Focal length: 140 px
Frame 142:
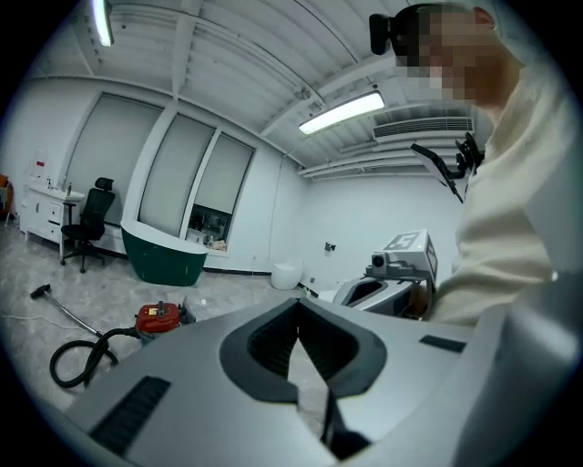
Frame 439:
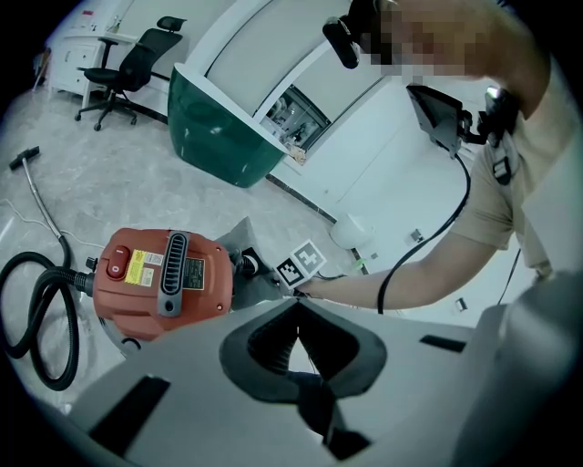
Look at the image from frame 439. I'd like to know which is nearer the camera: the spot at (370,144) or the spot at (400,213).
Measured from the camera, the closer of the spot at (370,144) and the spot at (400,213) is the spot at (370,144).

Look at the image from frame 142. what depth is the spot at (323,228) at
From where the picture was taken, the spot at (323,228) is about 278 centimetres away.

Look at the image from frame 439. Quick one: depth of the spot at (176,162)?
In camera coordinates, the spot at (176,162) has a depth of 84 centimetres.

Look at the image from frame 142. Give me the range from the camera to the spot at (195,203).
The camera is separated from the spot at (195,203) by 212 centimetres.

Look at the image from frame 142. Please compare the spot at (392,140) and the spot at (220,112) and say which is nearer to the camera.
Of the spot at (392,140) and the spot at (220,112), the camera is closer to the spot at (392,140).

